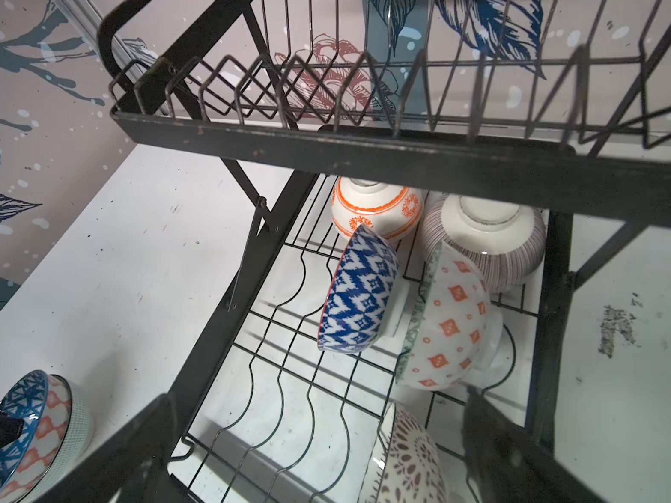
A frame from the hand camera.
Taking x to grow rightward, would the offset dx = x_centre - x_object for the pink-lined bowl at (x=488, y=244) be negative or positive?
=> Negative
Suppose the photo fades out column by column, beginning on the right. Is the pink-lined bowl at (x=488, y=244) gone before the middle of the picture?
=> Yes
